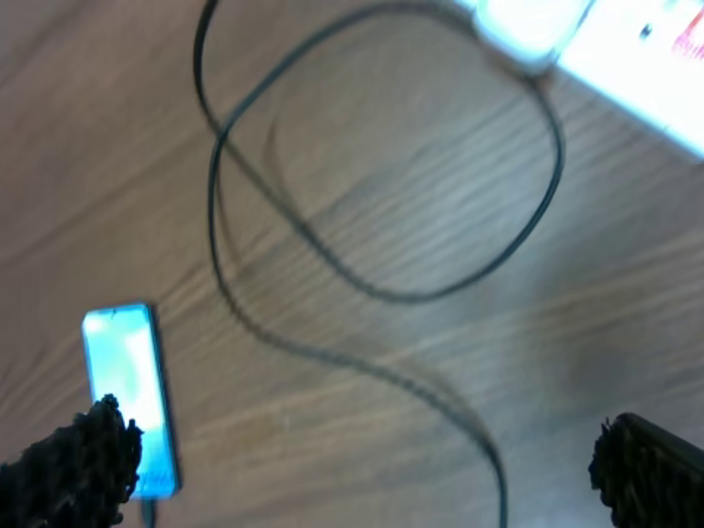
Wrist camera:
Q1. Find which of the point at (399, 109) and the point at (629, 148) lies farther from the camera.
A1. The point at (399, 109)

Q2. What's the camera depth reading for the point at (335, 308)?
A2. 13.5 inches

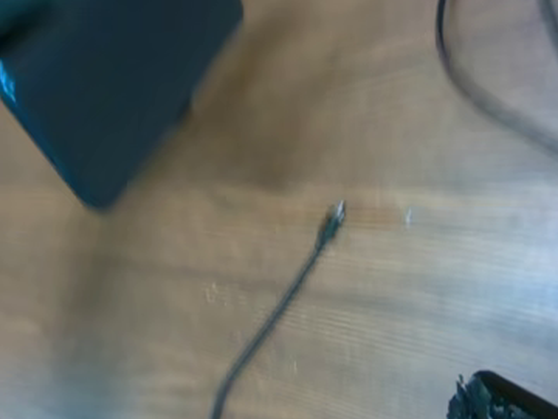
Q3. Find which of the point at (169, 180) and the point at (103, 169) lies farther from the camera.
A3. The point at (169, 180)

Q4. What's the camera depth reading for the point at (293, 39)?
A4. 16.4 inches

